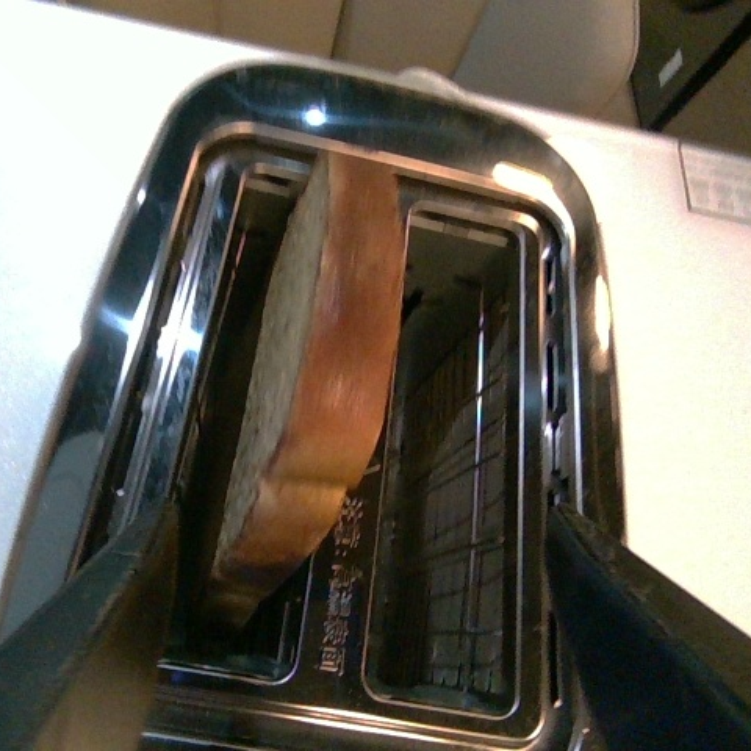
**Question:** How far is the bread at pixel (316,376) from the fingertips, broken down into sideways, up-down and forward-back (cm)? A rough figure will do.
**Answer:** Your fingertips get to the bread at pixel (316,376) if you move the hand 1 centimetre left, 1 centimetre up and 3 centimetres forward.

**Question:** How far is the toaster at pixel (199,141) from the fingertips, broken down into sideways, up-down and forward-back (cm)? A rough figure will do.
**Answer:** Your fingertips get to the toaster at pixel (199,141) if you move the hand 4 centimetres left, 4 centimetres up and 13 centimetres forward.

